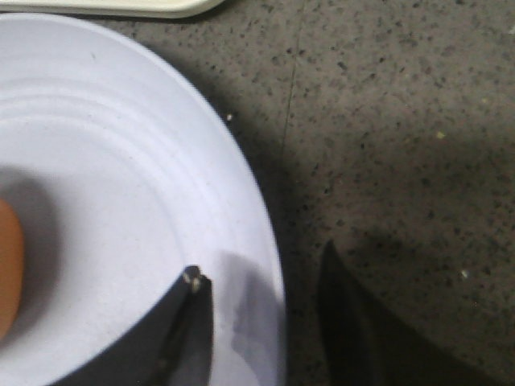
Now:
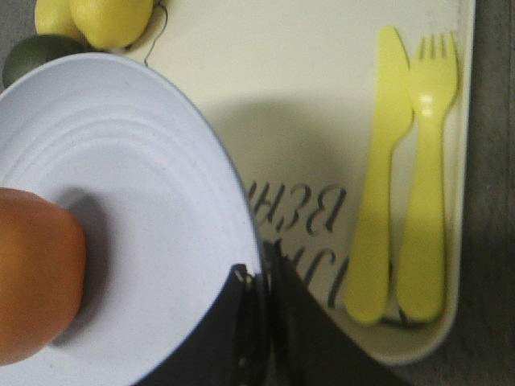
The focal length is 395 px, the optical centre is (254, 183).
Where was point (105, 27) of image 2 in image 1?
out of view
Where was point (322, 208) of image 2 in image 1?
out of view
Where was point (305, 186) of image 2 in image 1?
out of view
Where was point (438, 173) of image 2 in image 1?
out of view
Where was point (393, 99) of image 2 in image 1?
out of view
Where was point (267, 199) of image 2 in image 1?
out of view
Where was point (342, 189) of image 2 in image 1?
out of view
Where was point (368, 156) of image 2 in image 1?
out of view
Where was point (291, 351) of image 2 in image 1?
on the gripper
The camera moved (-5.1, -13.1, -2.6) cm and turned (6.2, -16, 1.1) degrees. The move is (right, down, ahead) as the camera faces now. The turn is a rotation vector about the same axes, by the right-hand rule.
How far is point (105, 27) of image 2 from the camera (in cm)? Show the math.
In image 1: out of view, so can't triangulate
Estimated depth ≈ 33.2 cm
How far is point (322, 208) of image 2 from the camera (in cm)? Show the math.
In image 1: out of view, so can't triangulate
Estimated depth ≈ 24.0 cm
